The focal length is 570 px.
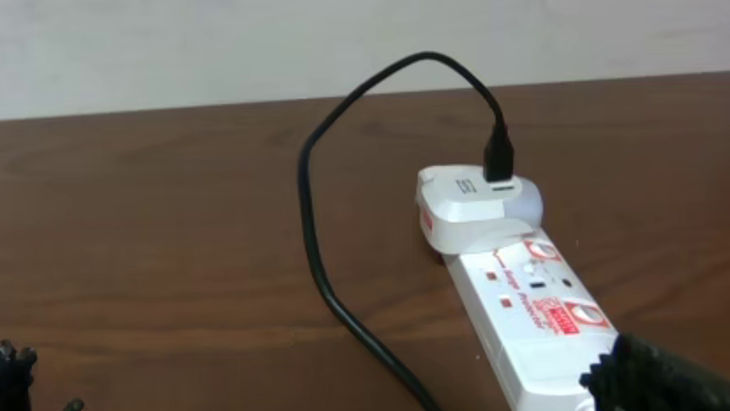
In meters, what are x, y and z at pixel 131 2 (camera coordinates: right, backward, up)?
(-0.229, -0.534, 0.200)

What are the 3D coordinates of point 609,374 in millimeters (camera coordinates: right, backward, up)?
(39, -97, -27)

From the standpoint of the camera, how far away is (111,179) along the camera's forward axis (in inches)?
18.80

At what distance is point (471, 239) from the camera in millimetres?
351

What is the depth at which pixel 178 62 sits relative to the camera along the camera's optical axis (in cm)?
57.4

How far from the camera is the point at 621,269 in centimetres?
38.9

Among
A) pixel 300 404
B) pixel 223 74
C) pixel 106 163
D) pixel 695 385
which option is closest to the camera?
pixel 695 385

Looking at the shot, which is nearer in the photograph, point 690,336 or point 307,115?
point 690,336

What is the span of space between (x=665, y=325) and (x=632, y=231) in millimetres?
93

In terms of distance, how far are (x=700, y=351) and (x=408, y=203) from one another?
8.06 inches

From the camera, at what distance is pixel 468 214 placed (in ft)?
1.133

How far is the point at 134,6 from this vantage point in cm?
53.7

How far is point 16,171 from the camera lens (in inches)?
19.13

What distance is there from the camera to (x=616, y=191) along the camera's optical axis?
0.469m

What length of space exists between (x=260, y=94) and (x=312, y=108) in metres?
0.062

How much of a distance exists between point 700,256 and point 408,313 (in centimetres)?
20.5

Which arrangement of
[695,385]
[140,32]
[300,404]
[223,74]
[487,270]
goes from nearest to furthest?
[695,385]
[300,404]
[487,270]
[140,32]
[223,74]

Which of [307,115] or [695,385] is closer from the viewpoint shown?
[695,385]

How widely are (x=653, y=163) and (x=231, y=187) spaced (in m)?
0.355

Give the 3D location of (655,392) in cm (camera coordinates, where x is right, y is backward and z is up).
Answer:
(4.0, -8.4, -2.6)

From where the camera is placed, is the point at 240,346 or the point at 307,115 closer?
the point at 240,346

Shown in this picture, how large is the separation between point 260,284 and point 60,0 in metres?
0.373

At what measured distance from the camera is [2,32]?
1.723 ft
